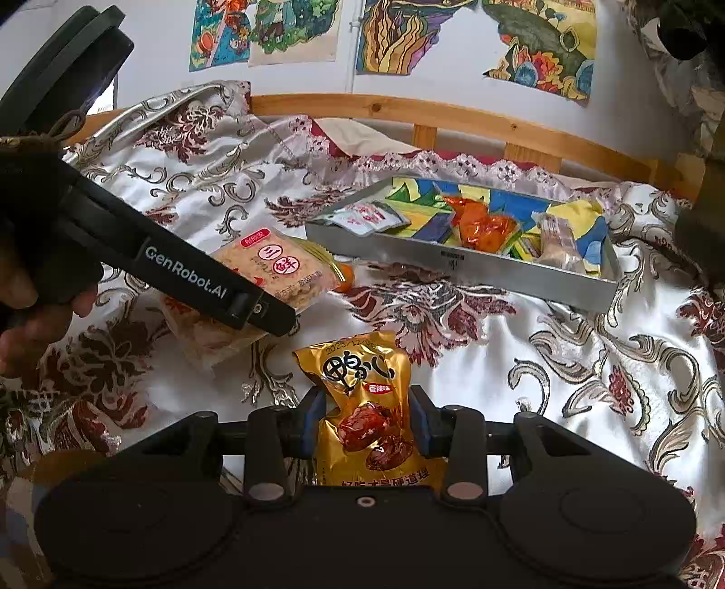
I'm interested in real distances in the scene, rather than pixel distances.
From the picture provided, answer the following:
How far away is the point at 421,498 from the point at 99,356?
0.242 metres

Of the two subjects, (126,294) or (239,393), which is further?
(126,294)

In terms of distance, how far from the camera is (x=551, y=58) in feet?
1.553

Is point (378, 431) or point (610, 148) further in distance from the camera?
point (610, 148)

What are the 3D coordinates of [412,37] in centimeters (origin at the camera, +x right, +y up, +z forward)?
(9.8, 59.8, 54.9)

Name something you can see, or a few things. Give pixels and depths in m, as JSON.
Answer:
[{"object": "gold pouch", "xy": [363, 403], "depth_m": 0.132}]

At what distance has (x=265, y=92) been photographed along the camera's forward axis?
2.318 feet

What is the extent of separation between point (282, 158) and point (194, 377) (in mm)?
507

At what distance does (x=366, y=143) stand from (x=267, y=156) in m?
0.194

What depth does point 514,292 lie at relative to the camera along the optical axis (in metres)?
0.291

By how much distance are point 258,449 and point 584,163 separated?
710mm

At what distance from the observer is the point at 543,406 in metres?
0.184

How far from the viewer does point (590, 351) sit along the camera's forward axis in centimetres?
22.5

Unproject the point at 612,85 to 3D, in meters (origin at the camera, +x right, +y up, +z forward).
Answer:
(0.518, 0.480, 0.444)

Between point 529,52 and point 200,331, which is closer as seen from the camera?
point 200,331

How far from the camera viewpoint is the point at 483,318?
9.42 inches

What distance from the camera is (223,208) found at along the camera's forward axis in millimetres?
426

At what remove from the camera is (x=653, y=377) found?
8.16 inches
